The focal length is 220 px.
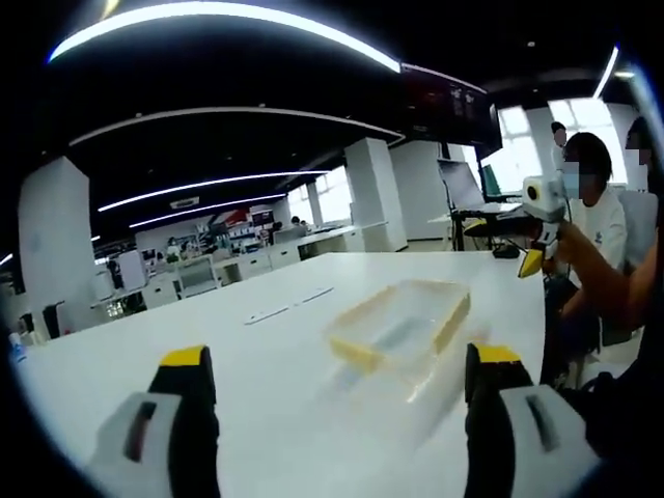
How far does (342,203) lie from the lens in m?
5.799

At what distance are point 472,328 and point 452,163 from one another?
2.926 feet

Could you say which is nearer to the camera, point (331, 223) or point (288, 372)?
point (288, 372)

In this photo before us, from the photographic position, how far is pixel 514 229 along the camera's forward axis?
0.288 m

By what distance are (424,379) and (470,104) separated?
116.7 cm

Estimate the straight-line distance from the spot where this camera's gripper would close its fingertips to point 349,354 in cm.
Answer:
10.5

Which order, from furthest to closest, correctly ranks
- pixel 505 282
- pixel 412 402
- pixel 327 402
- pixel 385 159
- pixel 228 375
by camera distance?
pixel 385 159, pixel 505 282, pixel 228 375, pixel 327 402, pixel 412 402

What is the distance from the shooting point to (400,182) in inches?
199.37

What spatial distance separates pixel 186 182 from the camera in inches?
158.49

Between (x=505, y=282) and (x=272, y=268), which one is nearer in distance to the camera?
(x=505, y=282)

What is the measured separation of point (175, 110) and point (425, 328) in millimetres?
3151

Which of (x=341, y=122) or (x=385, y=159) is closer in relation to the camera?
(x=341, y=122)

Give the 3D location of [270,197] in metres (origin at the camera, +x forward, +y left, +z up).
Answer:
(6.221, 2.011, 1.504)

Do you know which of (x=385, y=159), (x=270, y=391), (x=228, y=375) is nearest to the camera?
(x=270, y=391)

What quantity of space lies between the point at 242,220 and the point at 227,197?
851 millimetres

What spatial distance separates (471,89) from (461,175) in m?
0.491

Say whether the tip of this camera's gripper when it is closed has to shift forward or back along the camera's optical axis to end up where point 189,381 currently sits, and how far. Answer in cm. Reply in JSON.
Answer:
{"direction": "back", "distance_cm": 6.3}

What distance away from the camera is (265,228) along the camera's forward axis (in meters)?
5.497

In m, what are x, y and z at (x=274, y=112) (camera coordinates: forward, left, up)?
(2.622, 0.907, 1.947)

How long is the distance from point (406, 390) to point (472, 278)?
0.389 meters

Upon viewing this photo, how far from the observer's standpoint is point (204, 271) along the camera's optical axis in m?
2.031

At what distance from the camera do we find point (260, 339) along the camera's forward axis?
0.409 meters

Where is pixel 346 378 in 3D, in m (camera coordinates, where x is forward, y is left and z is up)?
(0.260, -0.012, -0.177)

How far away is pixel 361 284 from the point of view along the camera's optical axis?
65.1 centimetres

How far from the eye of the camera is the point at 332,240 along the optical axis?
11.292 ft

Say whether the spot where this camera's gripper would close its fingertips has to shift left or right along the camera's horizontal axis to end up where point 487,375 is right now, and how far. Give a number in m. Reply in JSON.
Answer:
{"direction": "right", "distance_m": 0.057}

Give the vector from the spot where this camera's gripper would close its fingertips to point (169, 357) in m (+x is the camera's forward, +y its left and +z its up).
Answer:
(-0.054, 0.077, -0.001)
